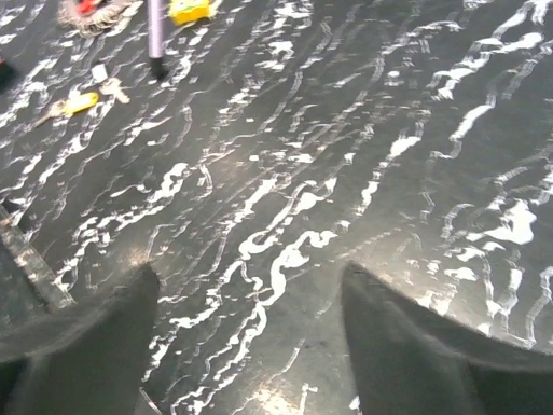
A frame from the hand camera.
Report the depth value at point (124, 370).
[A] 16.5 centimetres
[B] 26.2 centimetres
[C] 10.4 centimetres
C
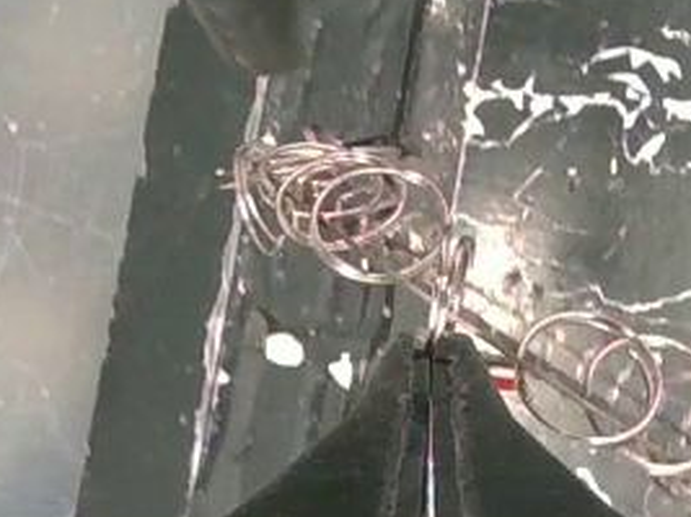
Report the depth value at point (102, 342).
[A] 48.0 centimetres
[B] 11.6 centimetres
[C] 23.6 centimetres
A
